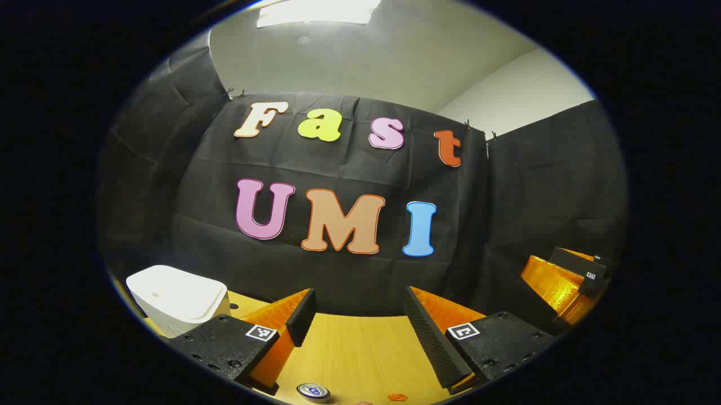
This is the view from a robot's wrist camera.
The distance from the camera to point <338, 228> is 76.0 centimeters.
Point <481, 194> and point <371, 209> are 57.0 centimeters apart.
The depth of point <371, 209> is 77.4 centimeters.
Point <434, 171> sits 81.5 centimeters from the camera.
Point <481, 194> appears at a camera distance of 75.6 centimeters.
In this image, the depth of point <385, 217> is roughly 78.4 centimeters.
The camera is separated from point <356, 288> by 74.2 centimeters.
